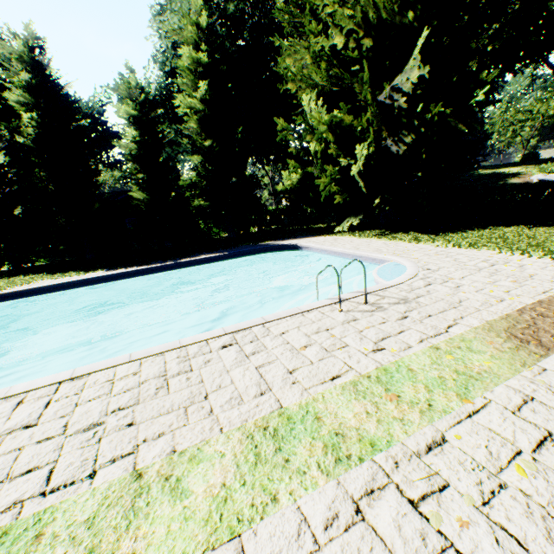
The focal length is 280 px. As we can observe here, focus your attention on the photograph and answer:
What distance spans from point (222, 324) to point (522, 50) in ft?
186

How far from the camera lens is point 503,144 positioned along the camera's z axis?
7219 centimetres

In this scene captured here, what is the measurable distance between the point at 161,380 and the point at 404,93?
16.5 metres

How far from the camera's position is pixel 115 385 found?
4.07 metres

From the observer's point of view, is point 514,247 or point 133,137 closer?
point 514,247

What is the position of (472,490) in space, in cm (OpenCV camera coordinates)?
(150, 164, 213)

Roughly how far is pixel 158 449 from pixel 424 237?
41.9ft

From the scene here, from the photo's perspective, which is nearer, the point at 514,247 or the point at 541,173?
the point at 514,247

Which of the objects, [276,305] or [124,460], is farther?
[276,305]

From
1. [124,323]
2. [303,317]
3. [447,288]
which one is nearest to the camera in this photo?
[303,317]

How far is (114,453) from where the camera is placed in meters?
2.87

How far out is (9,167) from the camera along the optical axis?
17453mm

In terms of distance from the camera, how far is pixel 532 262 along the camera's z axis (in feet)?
24.4

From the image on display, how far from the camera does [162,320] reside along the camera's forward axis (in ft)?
42.9

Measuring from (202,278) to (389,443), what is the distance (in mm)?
13414

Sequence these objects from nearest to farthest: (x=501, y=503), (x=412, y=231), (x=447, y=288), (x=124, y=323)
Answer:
(x=501, y=503) → (x=447, y=288) → (x=124, y=323) → (x=412, y=231)

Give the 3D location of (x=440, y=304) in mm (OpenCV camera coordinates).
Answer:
(3258, 544, 5531)

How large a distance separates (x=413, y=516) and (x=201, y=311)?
12.4m

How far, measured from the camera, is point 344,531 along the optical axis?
1.97 m

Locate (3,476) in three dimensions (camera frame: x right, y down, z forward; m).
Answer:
(-2.72, 1.98, 2.75)

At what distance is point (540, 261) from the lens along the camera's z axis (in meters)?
7.44

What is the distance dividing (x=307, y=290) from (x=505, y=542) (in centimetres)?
1199

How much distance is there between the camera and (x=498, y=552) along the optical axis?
1758mm
